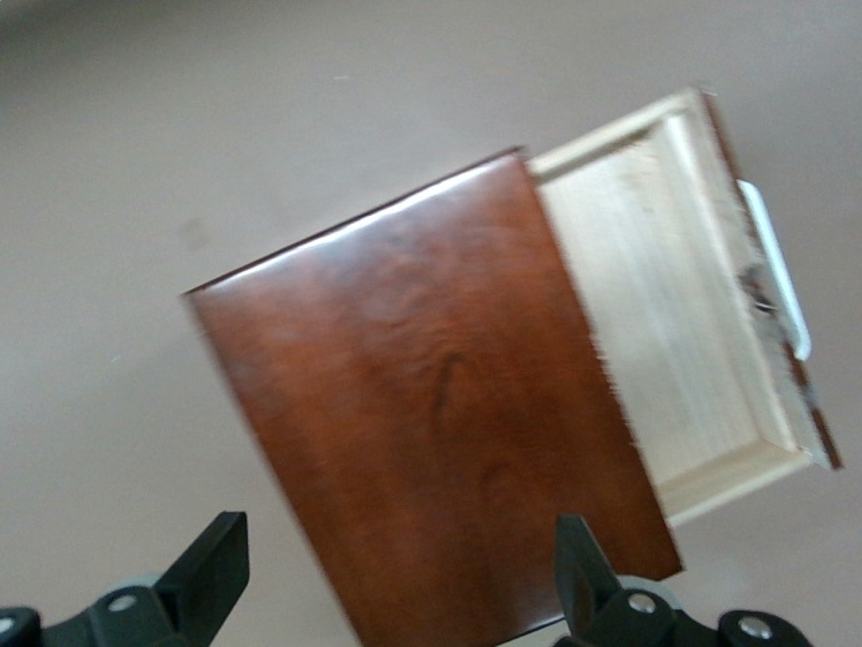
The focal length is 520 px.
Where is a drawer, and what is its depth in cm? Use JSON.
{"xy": [675, 324], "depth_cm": 46.5}
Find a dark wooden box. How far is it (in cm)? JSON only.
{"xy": [433, 405], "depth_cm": 37.6}
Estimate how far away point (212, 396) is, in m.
0.588
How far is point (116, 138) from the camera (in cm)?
54.6
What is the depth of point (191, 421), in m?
0.591
